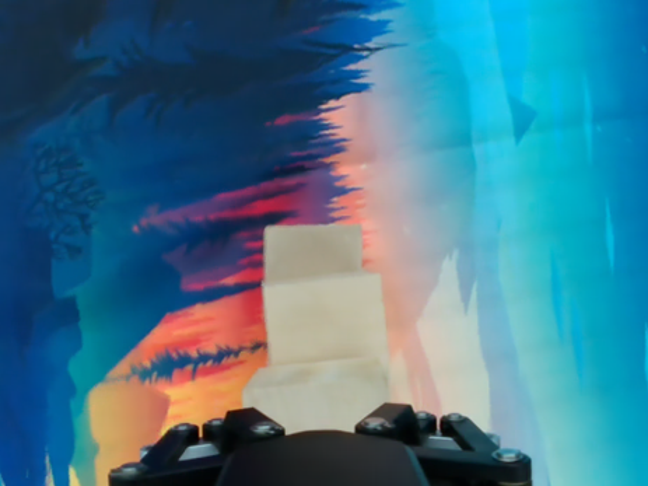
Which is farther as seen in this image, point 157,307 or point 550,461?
point 550,461

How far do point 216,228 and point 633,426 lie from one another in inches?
13.22

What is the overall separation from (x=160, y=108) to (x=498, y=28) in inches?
9.81

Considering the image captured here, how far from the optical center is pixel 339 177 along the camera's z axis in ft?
1.455

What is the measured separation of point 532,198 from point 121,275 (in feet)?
0.969

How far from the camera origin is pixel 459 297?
452mm

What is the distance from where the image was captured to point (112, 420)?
0.418 m

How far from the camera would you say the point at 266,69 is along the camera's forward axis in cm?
44.0

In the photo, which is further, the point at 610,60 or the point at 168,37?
the point at 610,60

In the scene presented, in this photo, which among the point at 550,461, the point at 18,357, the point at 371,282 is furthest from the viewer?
the point at 550,461

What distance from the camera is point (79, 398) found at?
0.415 metres

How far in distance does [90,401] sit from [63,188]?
0.141m

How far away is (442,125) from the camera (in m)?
0.456

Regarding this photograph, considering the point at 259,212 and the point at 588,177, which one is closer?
the point at 259,212

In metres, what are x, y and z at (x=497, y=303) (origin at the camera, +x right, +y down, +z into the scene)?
(0.125, 0.043, 0.456)

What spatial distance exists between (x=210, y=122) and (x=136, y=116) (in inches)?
1.93

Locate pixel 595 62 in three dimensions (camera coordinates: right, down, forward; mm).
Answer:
(202, -134, 473)

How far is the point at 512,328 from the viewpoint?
1.498ft

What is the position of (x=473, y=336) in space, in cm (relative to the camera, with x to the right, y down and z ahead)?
(10.7, 6.7, 45.2)

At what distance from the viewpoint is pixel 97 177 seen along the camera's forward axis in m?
0.422

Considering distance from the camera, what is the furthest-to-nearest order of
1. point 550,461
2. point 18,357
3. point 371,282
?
point 550,461
point 18,357
point 371,282

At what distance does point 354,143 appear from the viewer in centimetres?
44.6

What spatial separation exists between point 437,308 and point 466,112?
5.62 inches
